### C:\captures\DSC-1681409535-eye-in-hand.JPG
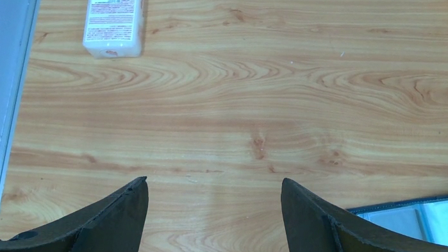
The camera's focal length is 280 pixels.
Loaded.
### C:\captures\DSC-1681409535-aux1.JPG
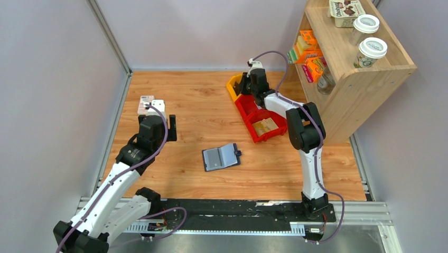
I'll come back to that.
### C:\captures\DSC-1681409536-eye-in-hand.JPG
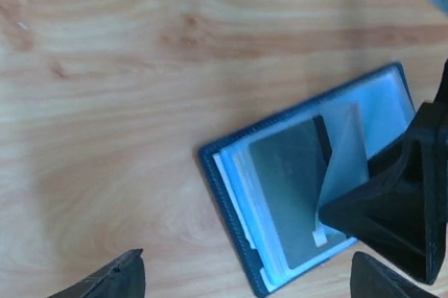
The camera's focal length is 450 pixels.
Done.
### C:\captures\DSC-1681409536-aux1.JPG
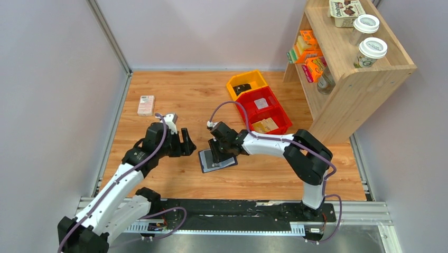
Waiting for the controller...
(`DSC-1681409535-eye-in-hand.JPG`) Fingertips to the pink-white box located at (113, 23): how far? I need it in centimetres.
Approximately 29.9cm.

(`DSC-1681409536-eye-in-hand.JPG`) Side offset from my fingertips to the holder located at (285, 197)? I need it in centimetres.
It comes to 2.3cm to the right.

